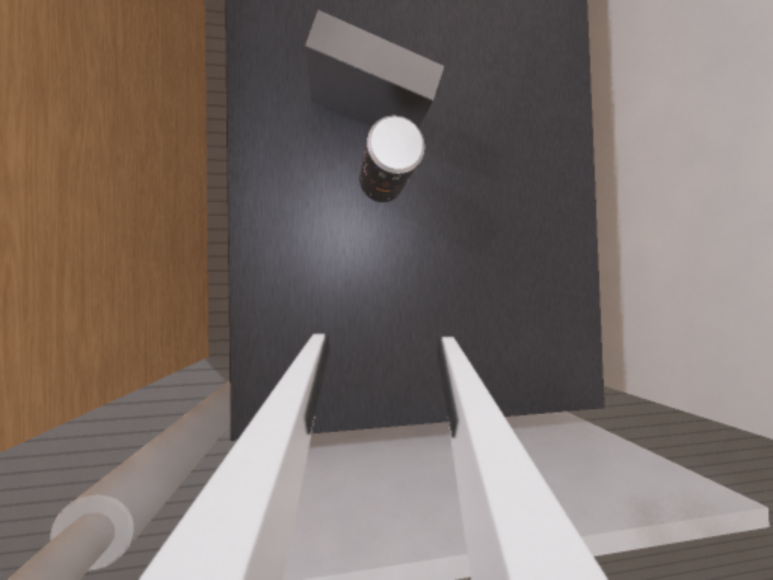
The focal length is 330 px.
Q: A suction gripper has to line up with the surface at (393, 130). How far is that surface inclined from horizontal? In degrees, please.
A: 0°
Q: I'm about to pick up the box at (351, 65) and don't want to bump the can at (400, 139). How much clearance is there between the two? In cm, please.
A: 4.0 cm
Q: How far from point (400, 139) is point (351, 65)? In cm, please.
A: 10.6 cm
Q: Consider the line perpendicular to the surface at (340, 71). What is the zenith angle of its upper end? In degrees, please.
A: 90°
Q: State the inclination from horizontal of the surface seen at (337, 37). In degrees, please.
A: 0°
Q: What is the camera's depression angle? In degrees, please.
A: 81°
